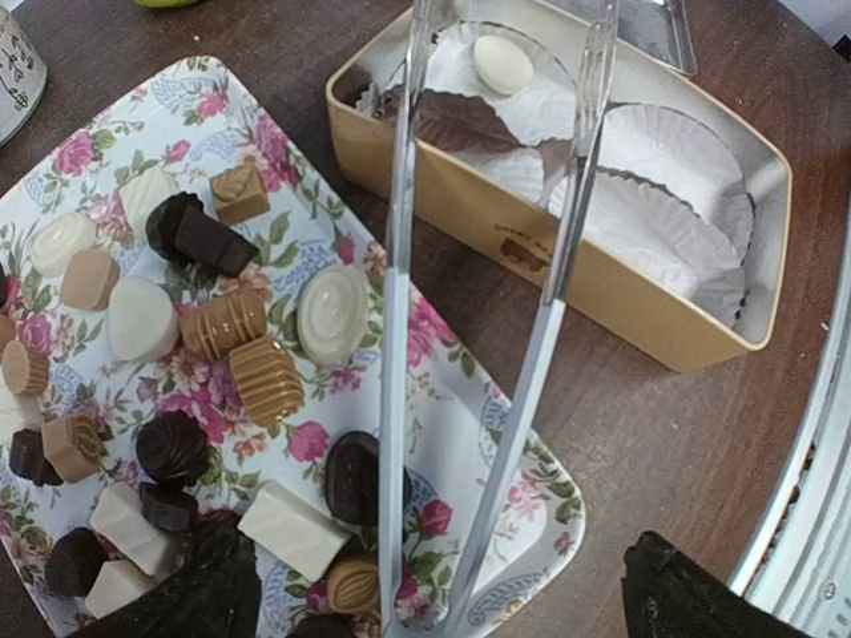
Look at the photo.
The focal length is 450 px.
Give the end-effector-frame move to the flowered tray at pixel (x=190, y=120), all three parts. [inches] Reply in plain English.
Approximately 5.1 inches to the left, 4.2 inches up and 6.0 inches forward.

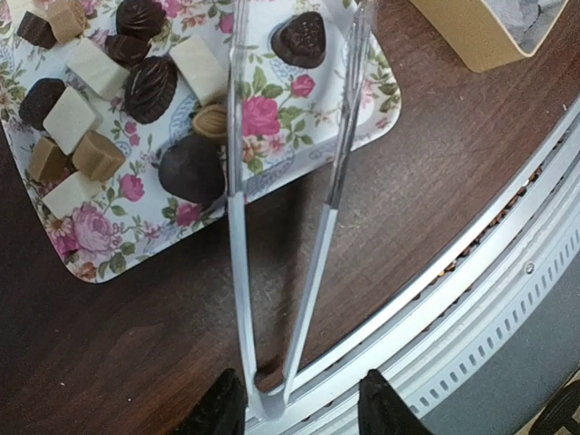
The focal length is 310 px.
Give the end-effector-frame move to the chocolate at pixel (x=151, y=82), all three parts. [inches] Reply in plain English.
Approximately 2.9 inches to the left, 3.9 inches up and 3.3 inches forward.

